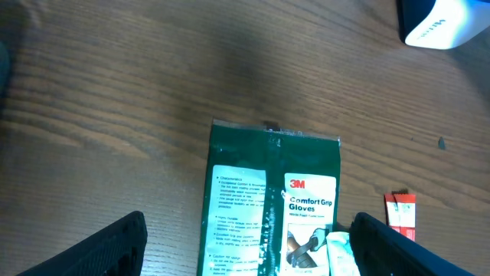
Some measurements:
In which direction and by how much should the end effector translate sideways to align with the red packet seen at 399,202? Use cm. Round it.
right by 17 cm
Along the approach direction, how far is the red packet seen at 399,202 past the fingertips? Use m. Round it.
approximately 0.14 m
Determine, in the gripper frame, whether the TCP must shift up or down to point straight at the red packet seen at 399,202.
down
